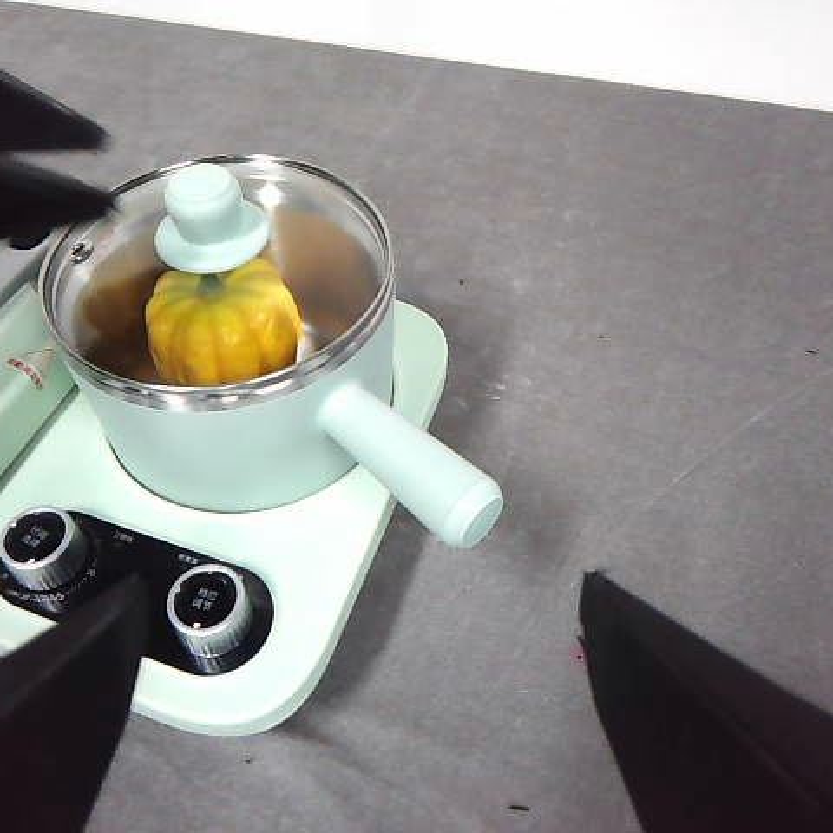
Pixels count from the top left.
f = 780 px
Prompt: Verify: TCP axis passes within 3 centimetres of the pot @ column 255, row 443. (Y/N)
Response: N.

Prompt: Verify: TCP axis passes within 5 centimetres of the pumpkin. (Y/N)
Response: N.

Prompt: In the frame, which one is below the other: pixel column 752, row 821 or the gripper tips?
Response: Pixel column 752, row 821.

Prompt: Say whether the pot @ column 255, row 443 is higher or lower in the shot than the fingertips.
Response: Higher.

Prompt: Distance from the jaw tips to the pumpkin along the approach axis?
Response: 26.9 centimetres.

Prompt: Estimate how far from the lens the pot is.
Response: 33.2 centimetres.

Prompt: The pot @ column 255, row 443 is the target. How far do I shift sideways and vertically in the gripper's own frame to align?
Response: Left by 4.5 centimetres, down by 6.0 centimetres.

